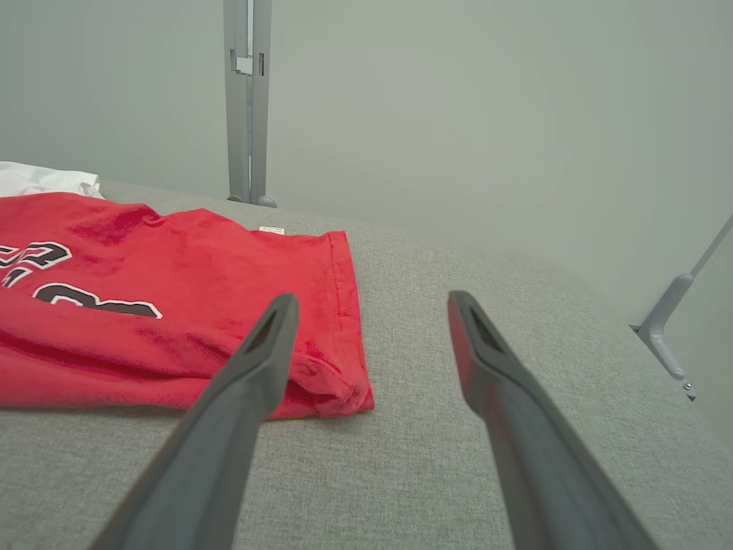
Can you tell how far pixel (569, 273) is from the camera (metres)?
0.479 meters
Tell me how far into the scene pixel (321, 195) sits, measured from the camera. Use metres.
0.783 meters
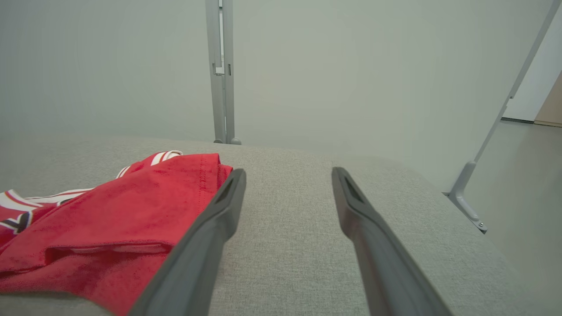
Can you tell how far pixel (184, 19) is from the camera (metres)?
0.647 meters
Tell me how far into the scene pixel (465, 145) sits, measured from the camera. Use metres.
0.818 meters
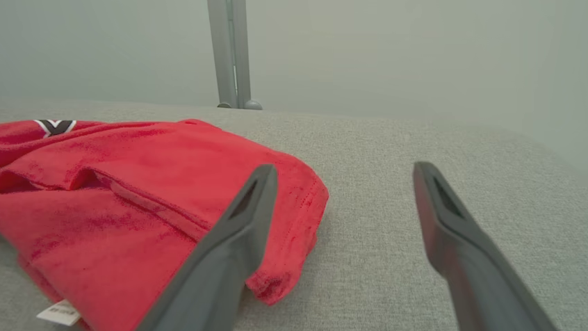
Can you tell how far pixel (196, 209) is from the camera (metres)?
0.211 meters
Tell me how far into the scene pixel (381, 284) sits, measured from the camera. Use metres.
0.235 meters
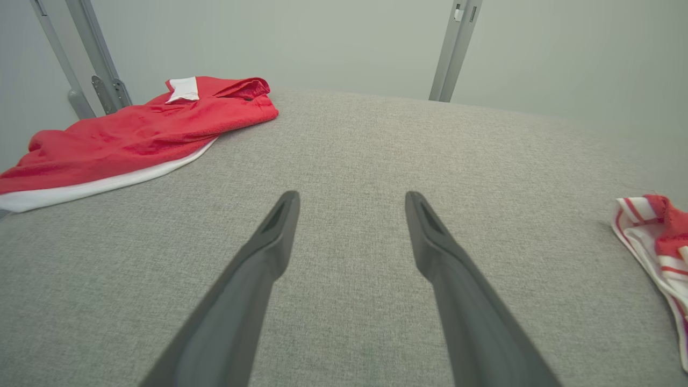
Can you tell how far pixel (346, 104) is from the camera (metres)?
0.413 meters
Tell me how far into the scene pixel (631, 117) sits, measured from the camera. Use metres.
0.766 meters
